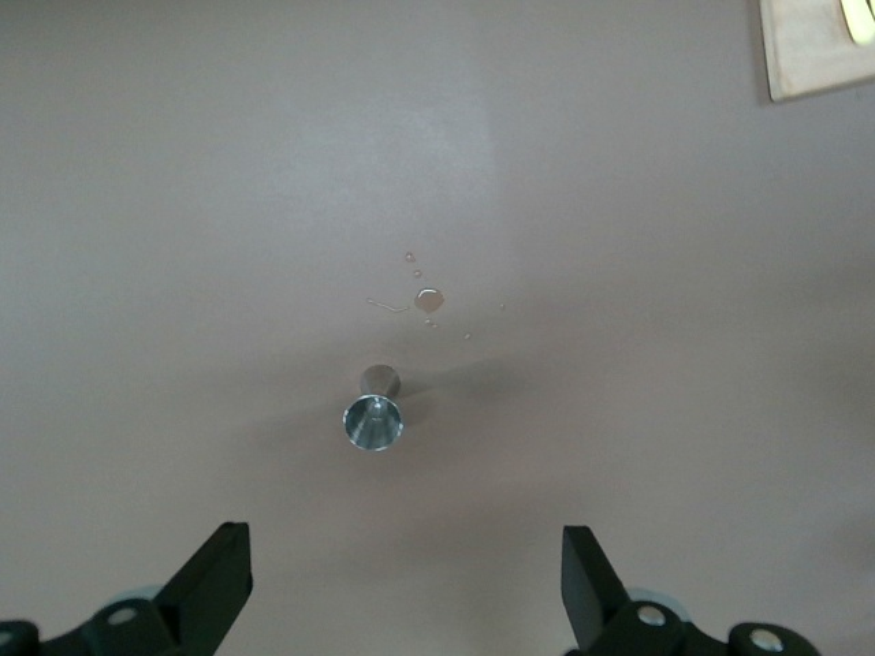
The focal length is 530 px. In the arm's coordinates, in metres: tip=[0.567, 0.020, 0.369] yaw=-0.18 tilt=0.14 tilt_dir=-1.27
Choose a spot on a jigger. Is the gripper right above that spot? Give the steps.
Jigger: pixel (372, 417)
Spot straight below the gripper: (407, 317)
Offset right in the picture ~ -0.032 m
Offset up in the picture ~ -0.066 m
Picture right, in the arm's axes = (cos(yaw), sin(yaw)) = (cos(-0.18), sin(-0.18)) = (0.984, -0.179)
Picture up, in the arm's axes = (-sin(yaw), cos(yaw)) = (0.179, 0.984)
Move = offset right * picture right + offset up * picture up = -0.032 * (0.984, -0.179) + (-0.066) * (0.179, 0.984) = (-0.043, -0.059) m
Goal = tip + move = (0.567, 0.020) + (-0.043, -0.059) = (0.524, -0.039) m
Length of the move = sqrt((-0.043)**2 + (-0.059)**2) = 0.073 m
Lined up (within 0.02 m)? 0.073 >= 0.02, so no
